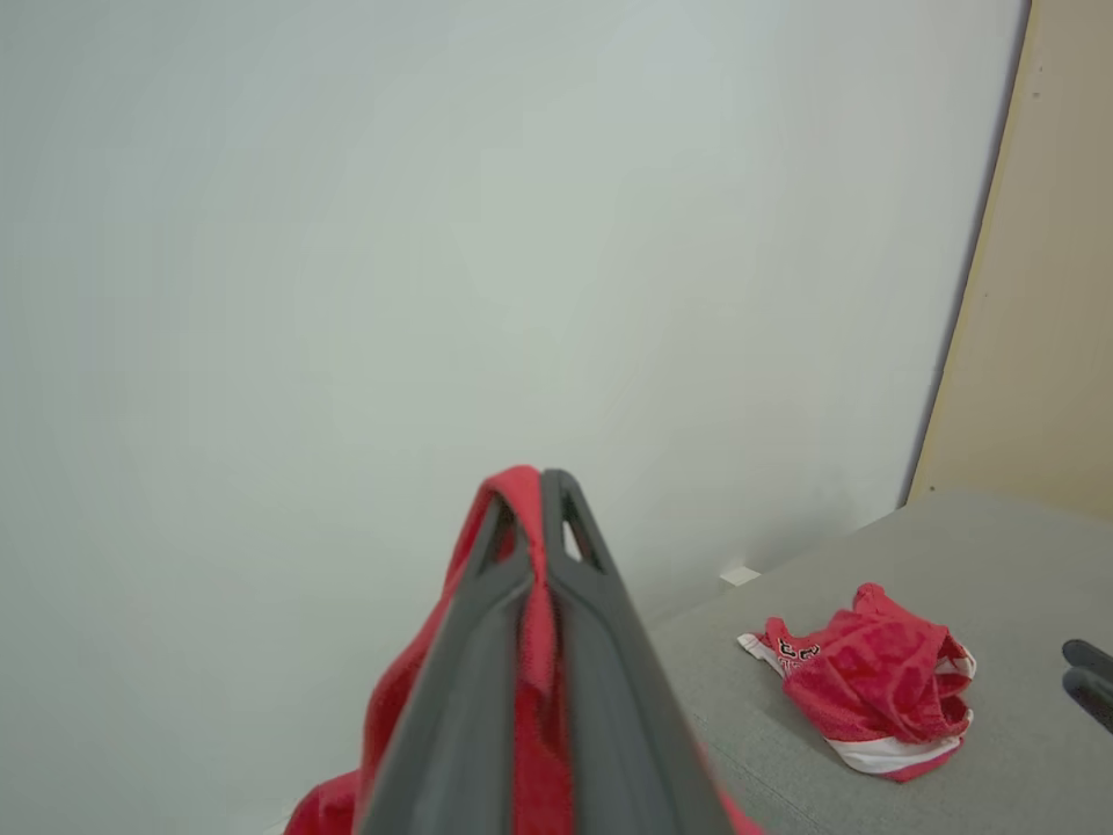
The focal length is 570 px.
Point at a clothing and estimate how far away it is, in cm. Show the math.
Location: (880, 670)
Endpoints: (814, 724), (928, 622)
Size in pixels = √((928 - 814)² + (724 - 622)²) = 153 px
Real size ≈ 13.6 cm
Depth = focal length × real size / size in pixels = 570 × 13.6 / 153 = 50.7 cm
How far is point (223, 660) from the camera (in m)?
0.56
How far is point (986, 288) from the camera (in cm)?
129.6
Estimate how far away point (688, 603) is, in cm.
104.4
